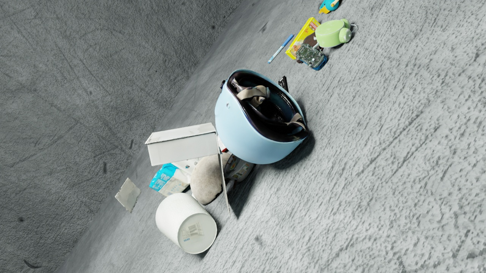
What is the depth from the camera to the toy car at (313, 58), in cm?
100.4
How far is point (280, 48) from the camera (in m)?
1.359
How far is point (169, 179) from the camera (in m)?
1.256
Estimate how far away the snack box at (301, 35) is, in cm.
117.4
